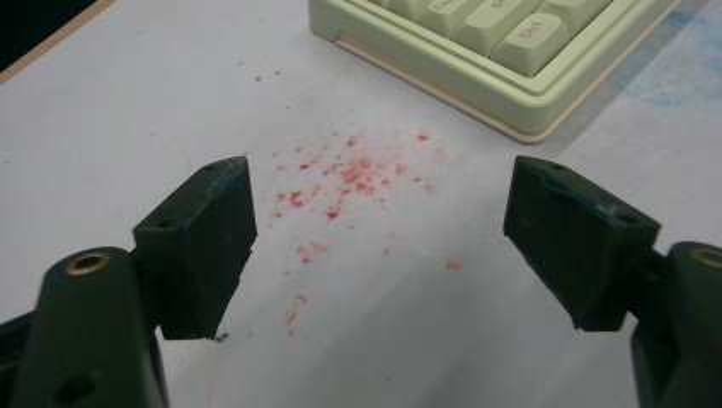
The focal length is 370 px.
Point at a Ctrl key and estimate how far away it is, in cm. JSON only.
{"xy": [537, 38], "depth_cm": 12.7}
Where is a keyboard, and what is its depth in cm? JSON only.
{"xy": [509, 58], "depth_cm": 13.1}
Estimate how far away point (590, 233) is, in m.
0.077
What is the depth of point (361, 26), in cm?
17.2
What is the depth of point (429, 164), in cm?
15.0
